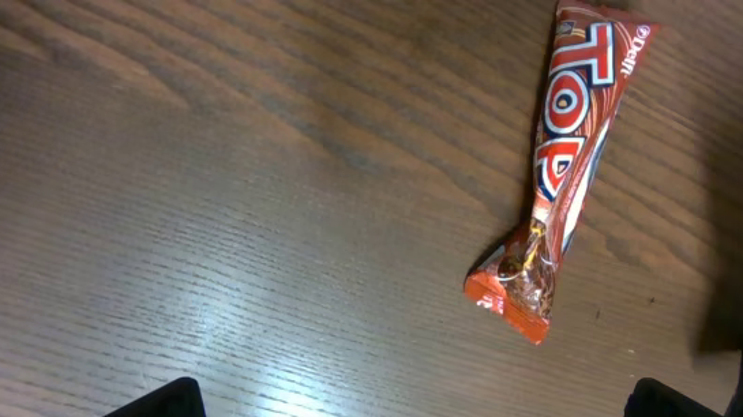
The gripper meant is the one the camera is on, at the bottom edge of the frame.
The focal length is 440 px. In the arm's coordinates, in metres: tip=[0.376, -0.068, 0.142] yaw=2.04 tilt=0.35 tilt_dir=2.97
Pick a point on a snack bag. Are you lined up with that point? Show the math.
Snack bag: pixel (603, 40)
Spot straight below the gripper: (352, 259)
Error right in the image ≈ 0.119 m
Error up in the image ≈ 0.113 m
Image right, in the arm's axes = (cos(yaw), sin(yaw)) = (cos(2.04), sin(2.04)) = (-0.452, 0.892)
Image up, in the arm's axes = (-sin(yaw), cos(yaw)) = (-0.892, -0.452)
Move = error right · image right + error up · image up = 0.119 · (-0.452, 0.892) + 0.113 · (-0.892, -0.452) = (-0.155, 0.055) m
Target = tip + move = (0.376, -0.068) + (-0.155, 0.055) = (0.221, -0.013) m
Length of the move = √((-0.155)² + 0.055²) = 0.164 m
Lined up (within 0.02 m)? 0.164 ≥ 0.02, so no
